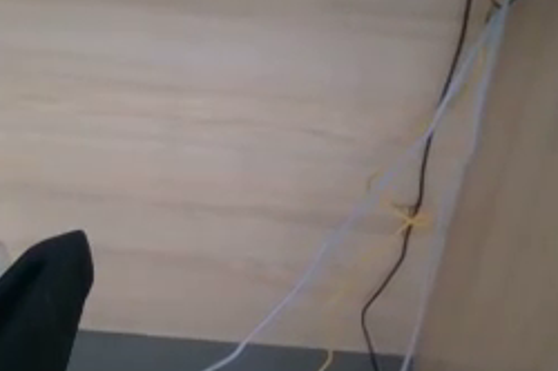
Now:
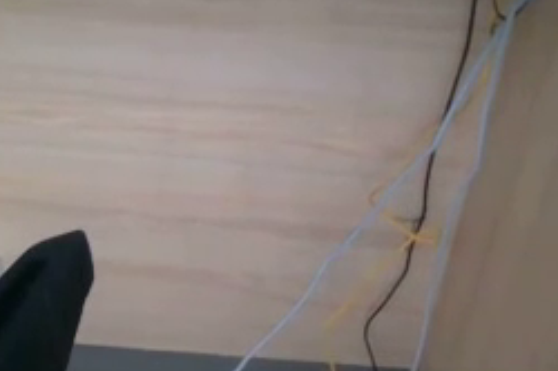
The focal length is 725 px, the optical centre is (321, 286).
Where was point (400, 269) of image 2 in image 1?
[397, 254]
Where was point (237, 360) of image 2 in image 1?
[234, 346]
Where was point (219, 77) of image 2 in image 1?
[224, 61]
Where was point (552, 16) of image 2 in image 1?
[543, 1]
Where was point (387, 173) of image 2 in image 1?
[387, 159]
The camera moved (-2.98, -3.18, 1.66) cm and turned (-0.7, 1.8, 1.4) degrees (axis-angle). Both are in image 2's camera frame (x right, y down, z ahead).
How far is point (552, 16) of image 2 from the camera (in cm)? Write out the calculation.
Match in image 1: (543, 1)
Lens distortion: small
Without the rotation = (543, 1) rotated by (0.7, -1.8, -1.4) degrees = (512, -12)
Disparity in x = 512 − 552 = -40 px
Pixels from centre = 512 − 321 = 191 px
Depth = (focal length × move right − pixels from centre × move ahead) / disparity = (725 × (-2.98) − 191 × 1.66) / (-40) = (-2160.5 − 317.06) / (-40) = -2477.56 / (-40) = 61.9 cm
